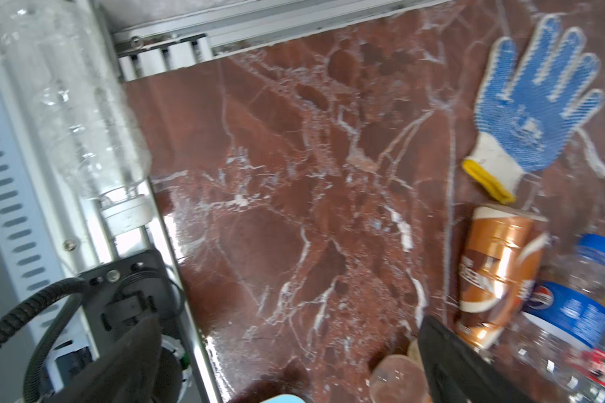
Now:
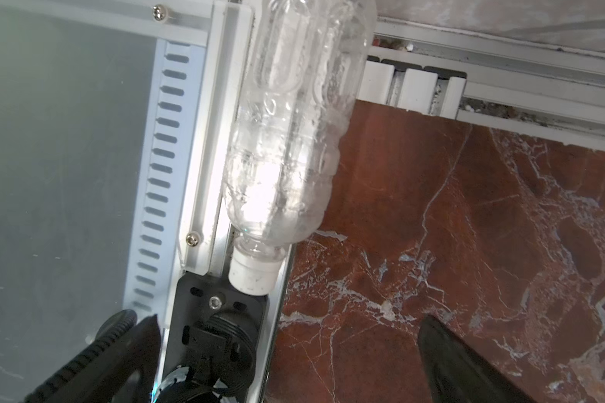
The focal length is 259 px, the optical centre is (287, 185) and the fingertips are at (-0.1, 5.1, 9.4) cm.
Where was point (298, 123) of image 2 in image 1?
[73, 97]
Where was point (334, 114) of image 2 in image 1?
[98, 81]
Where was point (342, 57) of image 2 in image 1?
[78, 46]
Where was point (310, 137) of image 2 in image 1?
[90, 102]
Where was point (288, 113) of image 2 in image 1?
[61, 96]
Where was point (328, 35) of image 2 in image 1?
[57, 38]
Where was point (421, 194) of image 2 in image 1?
[215, 115]
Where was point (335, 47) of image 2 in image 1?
[71, 43]
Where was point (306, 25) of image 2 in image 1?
[38, 40]
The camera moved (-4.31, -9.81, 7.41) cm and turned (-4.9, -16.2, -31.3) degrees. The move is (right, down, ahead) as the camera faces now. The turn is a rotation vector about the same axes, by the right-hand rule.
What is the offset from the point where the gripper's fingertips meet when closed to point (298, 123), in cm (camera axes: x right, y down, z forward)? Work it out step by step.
Match in image 1: (73, 97)
Lens distortion: small
Corrected for the turn = (73, 97) rotated by (4.9, 16.2, 31.3) degrees = (236, 15)
Disparity in y = 15 - 123 = -108 px
Pixels from centre = 15 - 185 = -170 px
Depth = (focal length · move down - pixels from centre · move ahead) / disparity = (259 · (-9.81) - (-170) · 7.41) / (-108) = (-2540.79 - (-1259.7)) / (-108) = -1281.09 / (-108) = 11.9 cm
Right of the camera = (x - centre x) · depth / focal length = (298 - 287) · 11.9 / 259 = 0.5 cm
Down from the camera = (y - centre y) · depth / focal length = (123 - 185) · 11.9 / 259 = -2.8 cm
From the fingertips = (right, down, depth) - fingertips = (0.5, -2.8, 11.9) - (-0.1, 5.1, 9.4) = (0.6, -7.9, 2.5) cm
Between the fingers? no
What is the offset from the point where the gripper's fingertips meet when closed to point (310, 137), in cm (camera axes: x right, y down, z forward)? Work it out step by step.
Match in image 1: (90, 102)
Lens distortion: small
Corrected for the turn = (90, 102) rotated by (4.9, 16.2, 31.3) degrees = (246, 25)
Disparity in y = 25 - 137 = -112 px
Pixels from centre = 25 - 185 = -160 px
Depth = (focal length · move down - pixels from centre · move ahead) / disparity = (259 · (-9.81) - (-160) · 7.41) / (-112) = (-2540.79 - (-1185.6)) / (-112) = -1355.19 / (-112) = 12.1 cm
Right of the camera = (x - centre x) · depth / focal length = (310 - 287) · 12.1 / 259 = 1.1 cm
Down from the camera = (y - centre y) · depth / focal length = (137 - 185) · 12.1 / 259 = -2.2 cm
From the fingertips = (right, down, depth) - fingertips = (1.1, -2.2, 12.1) - (-0.1, 5.1, 9.4) = (1.2, -7.3, 2.7) cm
Between the fingers? no
